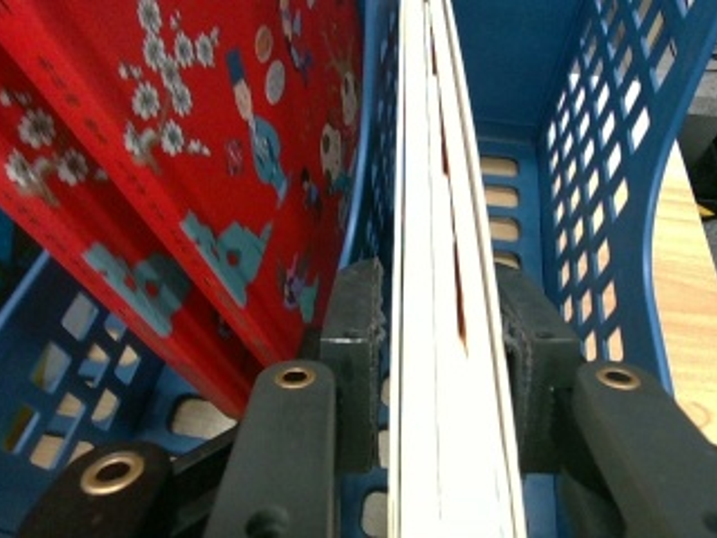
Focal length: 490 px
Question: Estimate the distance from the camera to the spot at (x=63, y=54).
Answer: 0.083m

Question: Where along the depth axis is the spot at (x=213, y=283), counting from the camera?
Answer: 0.135m

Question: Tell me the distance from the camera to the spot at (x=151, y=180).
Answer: 0.105m

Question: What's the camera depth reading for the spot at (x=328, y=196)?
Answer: 0.207m

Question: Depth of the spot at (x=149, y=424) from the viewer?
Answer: 0.195m

